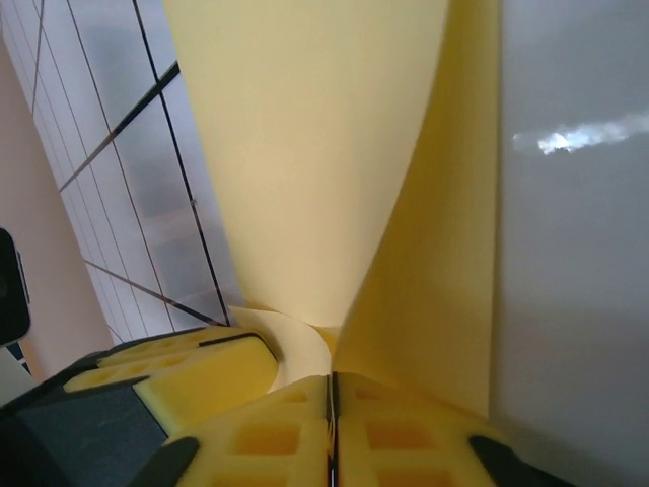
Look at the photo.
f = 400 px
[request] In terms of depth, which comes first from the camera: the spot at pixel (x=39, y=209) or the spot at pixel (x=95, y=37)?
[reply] The spot at pixel (x=95, y=37).
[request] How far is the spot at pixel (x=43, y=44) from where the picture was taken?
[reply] 0.308m.
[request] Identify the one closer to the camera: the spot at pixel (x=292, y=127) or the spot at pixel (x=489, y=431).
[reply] The spot at pixel (x=489, y=431).
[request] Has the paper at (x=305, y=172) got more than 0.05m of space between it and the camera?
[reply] Yes.
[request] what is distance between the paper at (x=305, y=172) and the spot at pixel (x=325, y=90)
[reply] 0.020m.
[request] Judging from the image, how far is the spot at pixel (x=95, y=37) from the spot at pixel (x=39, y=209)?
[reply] 0.477m.
